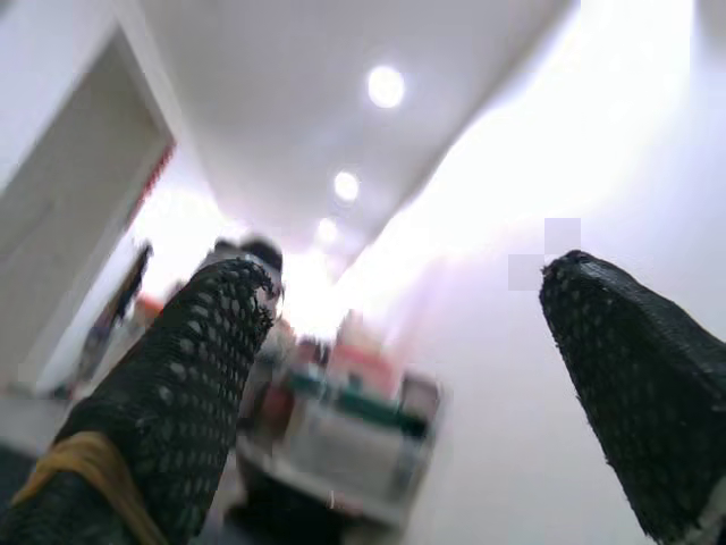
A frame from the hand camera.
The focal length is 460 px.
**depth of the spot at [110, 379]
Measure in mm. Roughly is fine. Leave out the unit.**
65

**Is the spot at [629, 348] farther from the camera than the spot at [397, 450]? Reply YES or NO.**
NO.

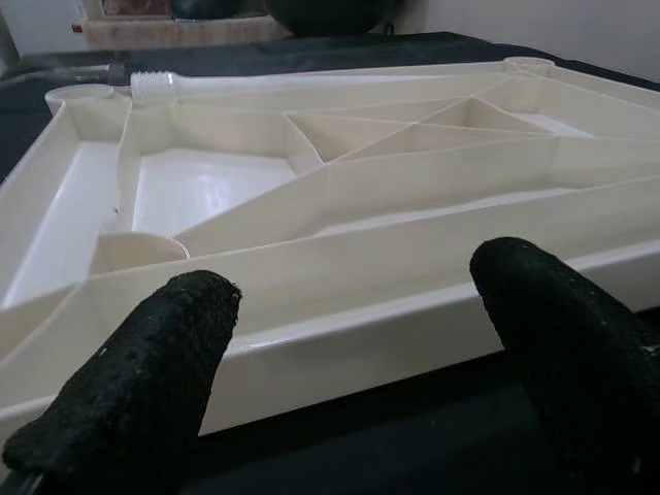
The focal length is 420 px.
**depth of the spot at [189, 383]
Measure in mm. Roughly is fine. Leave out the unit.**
74

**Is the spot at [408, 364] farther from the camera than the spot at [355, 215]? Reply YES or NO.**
NO.

